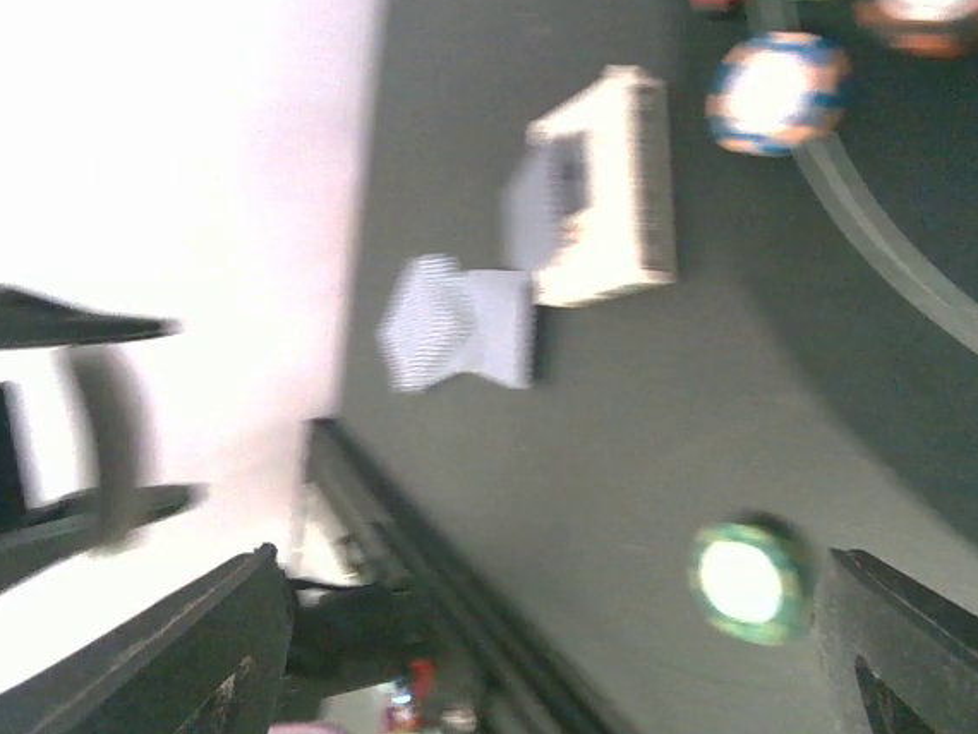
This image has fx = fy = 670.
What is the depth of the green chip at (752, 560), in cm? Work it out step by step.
Physical size ≈ 4.4 cm
Opposite edges: (752, 513), (752, 643)
Size in the image = 643 − 513 = 130 px
Distance = focal length × physical size / size in the image = 670 × 4.4 / 130 = 22.7 cm
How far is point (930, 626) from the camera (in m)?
0.067
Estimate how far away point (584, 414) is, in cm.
32.5
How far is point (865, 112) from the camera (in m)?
0.208
